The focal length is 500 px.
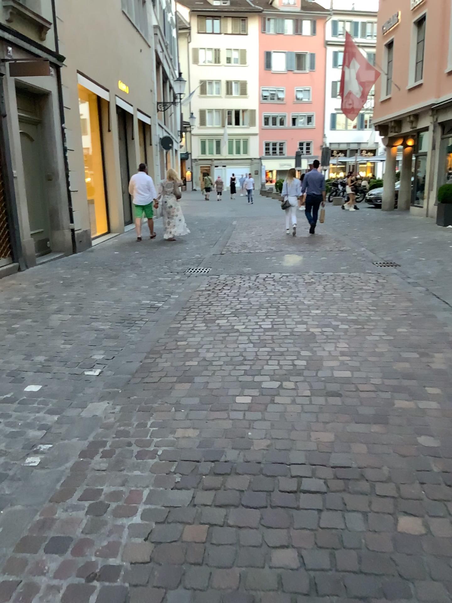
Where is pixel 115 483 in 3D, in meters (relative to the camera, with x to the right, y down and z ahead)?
(-0.49, 0.83, 2.22)

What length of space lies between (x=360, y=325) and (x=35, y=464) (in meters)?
2.97

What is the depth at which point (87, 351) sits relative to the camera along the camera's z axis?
3984 mm

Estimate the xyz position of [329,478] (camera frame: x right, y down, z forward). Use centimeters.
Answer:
(46, 80, 219)

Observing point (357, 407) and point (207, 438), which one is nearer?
point (207, 438)

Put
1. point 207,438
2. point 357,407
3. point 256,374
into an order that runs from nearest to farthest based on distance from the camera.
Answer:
1. point 207,438
2. point 357,407
3. point 256,374

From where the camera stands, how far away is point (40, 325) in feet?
15.1

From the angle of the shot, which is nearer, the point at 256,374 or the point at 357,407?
the point at 357,407

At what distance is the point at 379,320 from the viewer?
4.56 m

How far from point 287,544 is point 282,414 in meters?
1.03

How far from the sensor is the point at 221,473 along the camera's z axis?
2252 millimetres

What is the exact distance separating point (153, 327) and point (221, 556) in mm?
2937

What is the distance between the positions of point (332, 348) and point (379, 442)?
4.66 ft

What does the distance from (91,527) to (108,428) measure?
32.0 inches

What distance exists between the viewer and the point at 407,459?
2.33 meters

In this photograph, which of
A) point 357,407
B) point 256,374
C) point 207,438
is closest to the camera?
point 207,438

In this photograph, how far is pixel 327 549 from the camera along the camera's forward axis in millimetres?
1771

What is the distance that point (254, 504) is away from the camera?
2.03m

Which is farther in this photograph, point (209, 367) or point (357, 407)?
point (209, 367)

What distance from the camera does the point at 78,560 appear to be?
5.84 ft

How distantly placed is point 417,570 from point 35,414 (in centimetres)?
216

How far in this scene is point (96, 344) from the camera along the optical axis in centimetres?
414

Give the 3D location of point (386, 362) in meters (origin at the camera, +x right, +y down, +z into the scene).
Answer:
(1.14, 0.48, 3.55)
